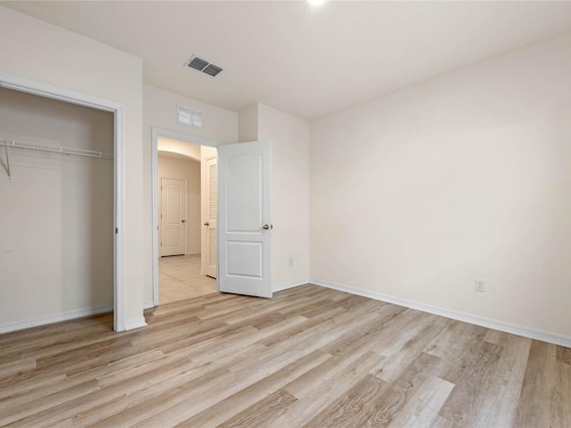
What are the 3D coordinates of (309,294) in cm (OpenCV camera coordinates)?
(35, 116, 378)

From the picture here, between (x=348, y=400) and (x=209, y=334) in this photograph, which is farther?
(x=209, y=334)

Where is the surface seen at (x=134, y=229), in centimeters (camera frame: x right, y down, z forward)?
(-150, 15, 269)

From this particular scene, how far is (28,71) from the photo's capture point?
2.23 meters

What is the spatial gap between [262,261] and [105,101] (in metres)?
2.46

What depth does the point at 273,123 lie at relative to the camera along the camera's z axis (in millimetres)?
4008

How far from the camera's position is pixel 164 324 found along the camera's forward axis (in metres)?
2.79

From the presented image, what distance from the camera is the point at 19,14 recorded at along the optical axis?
2196 millimetres

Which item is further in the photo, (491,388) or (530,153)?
(530,153)

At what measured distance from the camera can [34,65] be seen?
88.8 inches

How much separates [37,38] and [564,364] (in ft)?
16.2

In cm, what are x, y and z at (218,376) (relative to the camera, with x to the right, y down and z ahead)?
(-46, 113, 187)

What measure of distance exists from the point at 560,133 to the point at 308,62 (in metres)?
2.42

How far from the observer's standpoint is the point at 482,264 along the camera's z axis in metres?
2.67

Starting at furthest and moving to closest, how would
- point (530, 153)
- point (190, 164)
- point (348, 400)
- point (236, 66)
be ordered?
1. point (190, 164)
2. point (236, 66)
3. point (530, 153)
4. point (348, 400)

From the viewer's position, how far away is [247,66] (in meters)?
2.90

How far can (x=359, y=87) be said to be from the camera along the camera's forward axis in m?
3.31

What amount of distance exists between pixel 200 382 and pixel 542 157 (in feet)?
11.1

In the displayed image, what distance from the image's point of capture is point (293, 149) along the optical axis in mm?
4252

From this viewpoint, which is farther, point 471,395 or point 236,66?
point 236,66

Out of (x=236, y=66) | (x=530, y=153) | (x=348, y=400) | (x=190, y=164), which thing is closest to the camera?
(x=348, y=400)

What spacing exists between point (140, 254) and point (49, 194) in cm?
116

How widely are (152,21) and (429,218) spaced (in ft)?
11.0
